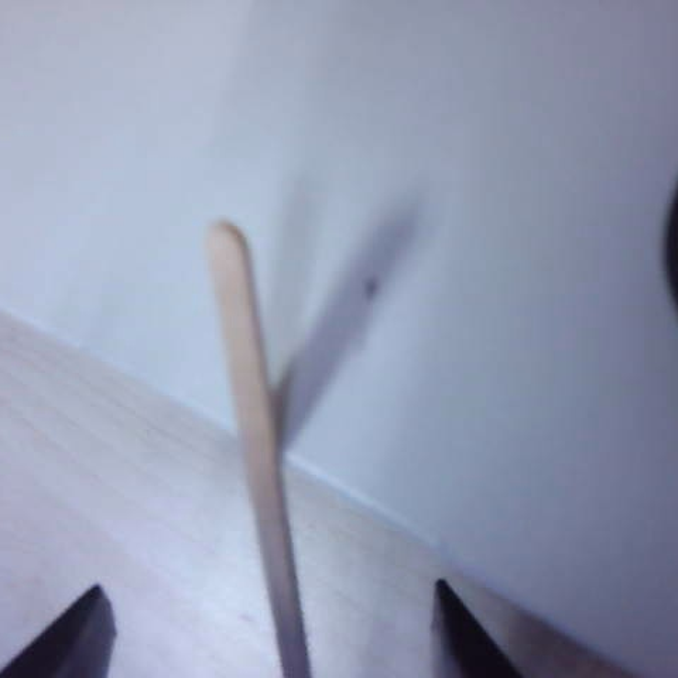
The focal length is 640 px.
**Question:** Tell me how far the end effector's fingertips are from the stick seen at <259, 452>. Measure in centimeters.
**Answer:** About 2.8 cm

